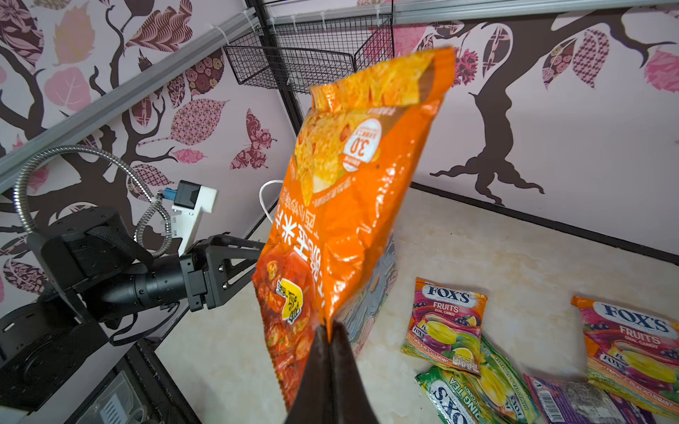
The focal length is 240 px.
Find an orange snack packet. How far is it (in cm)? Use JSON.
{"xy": [361, 137], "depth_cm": 9.9}
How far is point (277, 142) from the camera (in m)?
0.821
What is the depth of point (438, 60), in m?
0.071
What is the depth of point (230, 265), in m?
0.334
